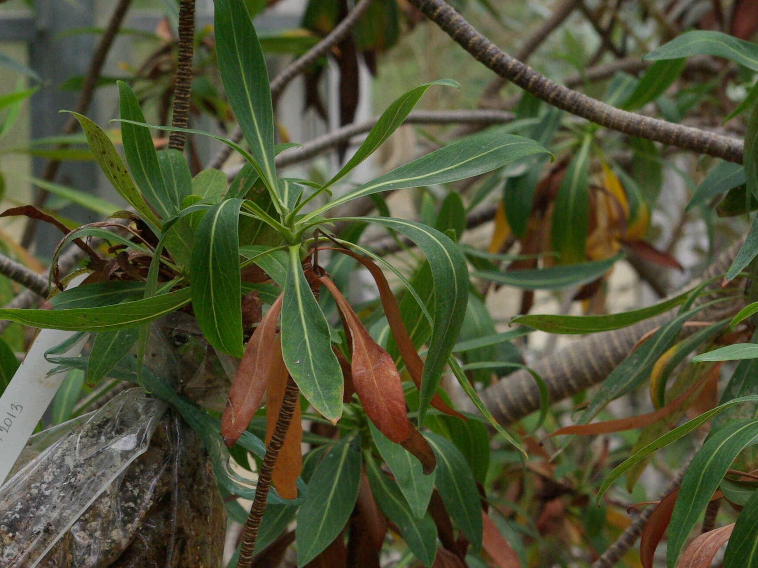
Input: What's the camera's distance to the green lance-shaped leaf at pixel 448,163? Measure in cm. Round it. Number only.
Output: 57
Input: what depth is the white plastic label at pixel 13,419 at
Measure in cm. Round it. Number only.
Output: 62
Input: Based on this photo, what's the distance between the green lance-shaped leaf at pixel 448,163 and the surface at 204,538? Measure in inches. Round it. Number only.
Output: 8
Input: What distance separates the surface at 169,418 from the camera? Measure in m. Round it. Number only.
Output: 0.63
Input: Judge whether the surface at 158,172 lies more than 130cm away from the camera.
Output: no
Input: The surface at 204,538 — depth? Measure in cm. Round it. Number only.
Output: 63
